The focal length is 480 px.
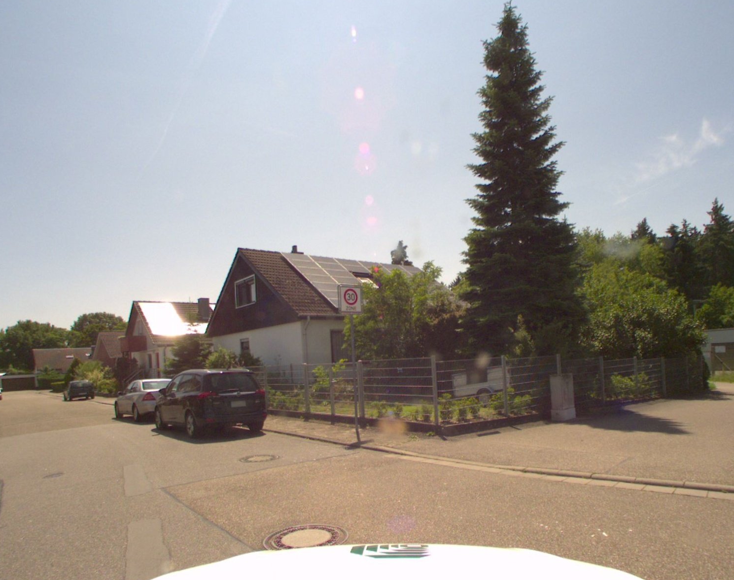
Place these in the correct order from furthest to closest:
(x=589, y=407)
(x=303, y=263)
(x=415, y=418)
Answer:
1. (x=303, y=263)
2. (x=589, y=407)
3. (x=415, y=418)

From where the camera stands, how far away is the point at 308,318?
63.8ft

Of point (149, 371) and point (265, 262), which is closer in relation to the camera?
point (265, 262)

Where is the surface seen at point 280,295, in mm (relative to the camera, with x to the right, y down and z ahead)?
(-3618, 284, 20465)

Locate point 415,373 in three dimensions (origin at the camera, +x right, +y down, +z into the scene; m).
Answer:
(1.88, 3.17, 18.04)

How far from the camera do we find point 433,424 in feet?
31.8

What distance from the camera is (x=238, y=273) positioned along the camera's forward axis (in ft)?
79.5

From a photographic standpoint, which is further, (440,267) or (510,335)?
(440,267)

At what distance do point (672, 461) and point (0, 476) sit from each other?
10643 millimetres

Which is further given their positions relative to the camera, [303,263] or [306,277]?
[303,263]

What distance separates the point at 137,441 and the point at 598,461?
10.1 meters

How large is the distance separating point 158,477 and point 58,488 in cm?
134

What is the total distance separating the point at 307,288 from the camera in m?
21.9

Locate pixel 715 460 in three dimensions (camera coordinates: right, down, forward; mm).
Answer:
(4897, 2347, 6289)

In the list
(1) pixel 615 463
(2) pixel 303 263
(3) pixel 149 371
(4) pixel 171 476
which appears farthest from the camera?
(3) pixel 149 371

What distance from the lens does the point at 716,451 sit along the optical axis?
6981 mm

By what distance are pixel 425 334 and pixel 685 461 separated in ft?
37.7

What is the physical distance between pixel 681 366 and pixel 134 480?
1970cm

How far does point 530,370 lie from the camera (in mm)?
13123

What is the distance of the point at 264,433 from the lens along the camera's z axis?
11.6m

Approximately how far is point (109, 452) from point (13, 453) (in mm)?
2510

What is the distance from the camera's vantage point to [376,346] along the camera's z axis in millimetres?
19135

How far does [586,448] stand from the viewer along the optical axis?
745cm
